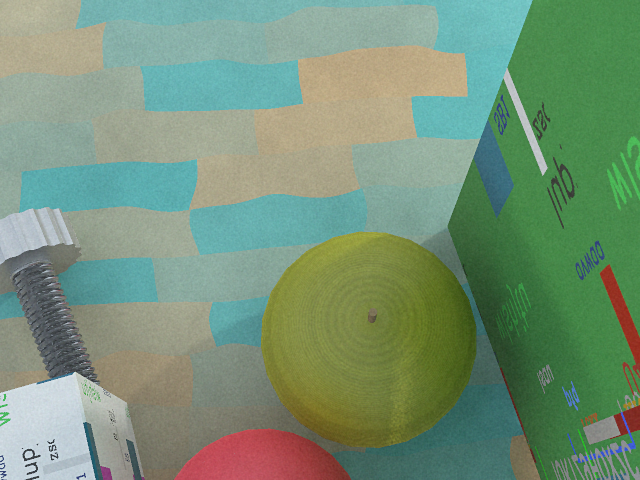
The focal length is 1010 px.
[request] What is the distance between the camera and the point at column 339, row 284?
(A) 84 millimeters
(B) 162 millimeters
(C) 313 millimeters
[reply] (C) 313 millimeters
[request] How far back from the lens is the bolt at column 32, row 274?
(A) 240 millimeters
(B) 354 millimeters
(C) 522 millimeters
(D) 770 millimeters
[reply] (B) 354 millimeters
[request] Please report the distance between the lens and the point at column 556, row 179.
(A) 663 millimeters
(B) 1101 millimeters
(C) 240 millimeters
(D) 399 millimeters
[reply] (C) 240 millimeters
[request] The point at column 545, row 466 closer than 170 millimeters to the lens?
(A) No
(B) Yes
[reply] (A) No
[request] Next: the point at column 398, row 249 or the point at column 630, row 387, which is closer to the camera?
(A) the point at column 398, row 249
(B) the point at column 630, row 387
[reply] (B) the point at column 630, row 387
